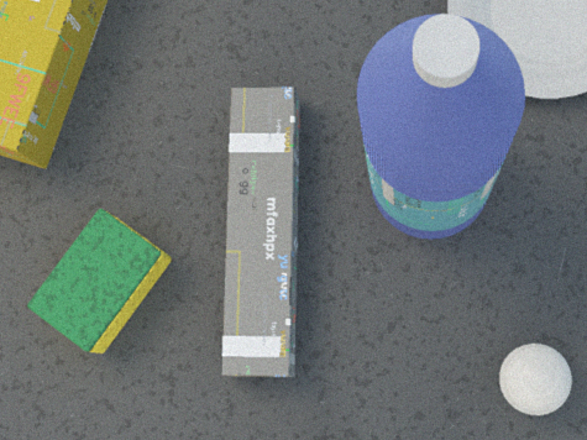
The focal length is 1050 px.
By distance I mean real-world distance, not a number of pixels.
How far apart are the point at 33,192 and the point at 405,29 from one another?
37.9 cm

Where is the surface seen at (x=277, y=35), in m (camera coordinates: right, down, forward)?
(-0.012, -0.142, 0.808)

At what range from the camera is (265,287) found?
2.432 ft

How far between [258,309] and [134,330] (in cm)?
10.5

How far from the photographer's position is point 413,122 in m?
0.517

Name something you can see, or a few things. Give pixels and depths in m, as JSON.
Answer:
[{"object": "box", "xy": [14, 30], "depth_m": 0.763}, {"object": "bottle", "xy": [438, 121], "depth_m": 0.510}, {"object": "sponge", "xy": [99, 282], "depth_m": 0.750}]

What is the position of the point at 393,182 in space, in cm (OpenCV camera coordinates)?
(5.8, -2.2, 60.3)

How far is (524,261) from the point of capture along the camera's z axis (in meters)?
0.761

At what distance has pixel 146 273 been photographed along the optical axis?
0.750 metres

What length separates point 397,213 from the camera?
70.2cm

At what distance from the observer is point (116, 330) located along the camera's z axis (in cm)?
77.4

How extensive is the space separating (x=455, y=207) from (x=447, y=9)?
0.203m

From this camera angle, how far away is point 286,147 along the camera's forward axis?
0.756 metres

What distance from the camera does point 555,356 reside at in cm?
71.0

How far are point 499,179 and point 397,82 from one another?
11.09 inches
